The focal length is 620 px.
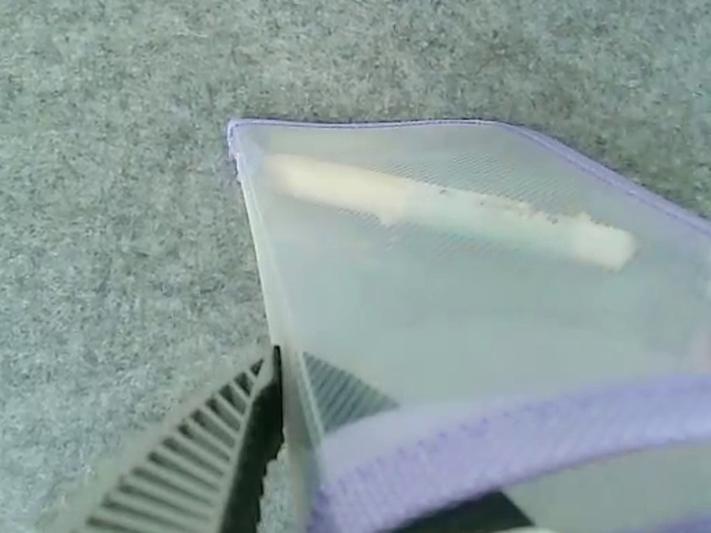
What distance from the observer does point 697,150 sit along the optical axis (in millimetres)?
296

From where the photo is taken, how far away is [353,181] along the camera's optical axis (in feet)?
0.81

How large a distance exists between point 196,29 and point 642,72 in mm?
204

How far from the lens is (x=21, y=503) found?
9.76 inches

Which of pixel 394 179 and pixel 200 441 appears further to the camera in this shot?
pixel 394 179

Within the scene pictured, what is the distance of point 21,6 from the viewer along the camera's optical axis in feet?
0.84

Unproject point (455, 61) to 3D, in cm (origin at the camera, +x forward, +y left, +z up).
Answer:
(28.2, -4.5, 9.3)

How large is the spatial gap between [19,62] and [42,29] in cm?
1.7

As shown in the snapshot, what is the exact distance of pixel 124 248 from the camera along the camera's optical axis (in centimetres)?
25.8

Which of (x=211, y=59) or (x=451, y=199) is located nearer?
(x=451, y=199)

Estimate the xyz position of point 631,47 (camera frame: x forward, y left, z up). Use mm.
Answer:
(294, -128, 102)

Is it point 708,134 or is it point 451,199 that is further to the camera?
point 708,134

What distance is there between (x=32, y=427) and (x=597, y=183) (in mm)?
258

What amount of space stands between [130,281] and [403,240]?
116 millimetres

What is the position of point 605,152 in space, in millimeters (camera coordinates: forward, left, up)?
(290, -114, 52)

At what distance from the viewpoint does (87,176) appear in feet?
0.84

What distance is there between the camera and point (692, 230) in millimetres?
277

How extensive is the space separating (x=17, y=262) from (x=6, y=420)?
6.4 cm

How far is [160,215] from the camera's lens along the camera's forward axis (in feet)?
0.85

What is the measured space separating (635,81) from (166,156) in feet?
0.71

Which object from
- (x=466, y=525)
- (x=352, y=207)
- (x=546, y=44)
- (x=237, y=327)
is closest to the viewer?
(x=466, y=525)

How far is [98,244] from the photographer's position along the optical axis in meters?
0.26

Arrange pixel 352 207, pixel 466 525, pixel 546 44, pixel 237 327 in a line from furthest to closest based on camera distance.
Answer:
1. pixel 546 44
2. pixel 237 327
3. pixel 352 207
4. pixel 466 525
